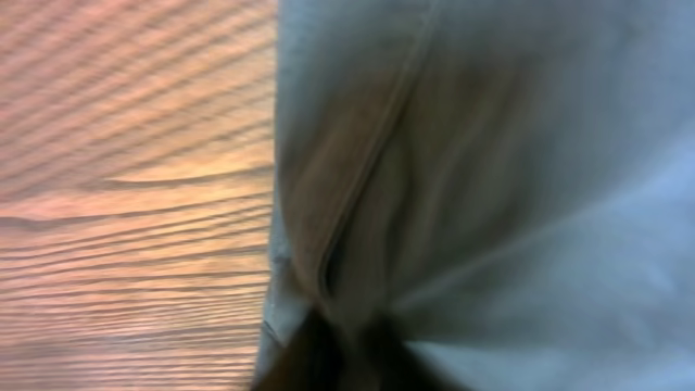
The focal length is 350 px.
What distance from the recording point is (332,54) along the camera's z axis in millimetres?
118

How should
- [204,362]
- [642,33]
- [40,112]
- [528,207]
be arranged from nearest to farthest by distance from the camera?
[642,33] → [528,207] → [40,112] → [204,362]

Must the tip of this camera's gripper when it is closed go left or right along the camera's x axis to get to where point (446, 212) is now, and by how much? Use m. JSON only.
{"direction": "right", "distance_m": 0.036}

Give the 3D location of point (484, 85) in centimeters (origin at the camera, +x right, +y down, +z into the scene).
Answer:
(4.5, -3.5, 11.3)

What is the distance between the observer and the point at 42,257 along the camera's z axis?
0.16 metres

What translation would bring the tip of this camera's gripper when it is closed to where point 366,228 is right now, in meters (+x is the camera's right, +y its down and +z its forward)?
(0.008, -0.022, 0.035)

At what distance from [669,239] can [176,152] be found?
0.17 metres

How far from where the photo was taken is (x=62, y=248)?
0.16 m

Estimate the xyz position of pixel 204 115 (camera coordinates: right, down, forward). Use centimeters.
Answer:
(-5.1, -2.9, 12.9)

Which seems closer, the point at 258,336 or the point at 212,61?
the point at 212,61

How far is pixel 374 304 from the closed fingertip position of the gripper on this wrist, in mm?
45

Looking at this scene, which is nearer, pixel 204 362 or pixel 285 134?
pixel 285 134

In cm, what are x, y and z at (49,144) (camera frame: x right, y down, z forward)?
(-12.3, -2.1, 14.6)

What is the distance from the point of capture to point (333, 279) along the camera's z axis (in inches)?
5.35

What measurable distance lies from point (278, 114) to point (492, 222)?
84 mm

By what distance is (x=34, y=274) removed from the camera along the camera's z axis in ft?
0.55

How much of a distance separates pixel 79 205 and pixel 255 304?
8.8 cm

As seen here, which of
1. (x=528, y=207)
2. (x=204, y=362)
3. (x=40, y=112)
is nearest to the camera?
(x=528, y=207)

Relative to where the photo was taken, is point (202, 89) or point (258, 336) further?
point (258, 336)

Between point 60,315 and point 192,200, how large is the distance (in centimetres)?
10.4

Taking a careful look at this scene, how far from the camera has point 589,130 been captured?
0.11 m

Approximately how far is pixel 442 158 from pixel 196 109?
91 millimetres

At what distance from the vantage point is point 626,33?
0.10 meters

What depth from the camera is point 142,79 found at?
130mm

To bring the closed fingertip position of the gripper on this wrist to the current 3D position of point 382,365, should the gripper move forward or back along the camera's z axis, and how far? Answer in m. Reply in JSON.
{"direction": "back", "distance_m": 0.034}

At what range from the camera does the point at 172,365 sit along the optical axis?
0.549ft
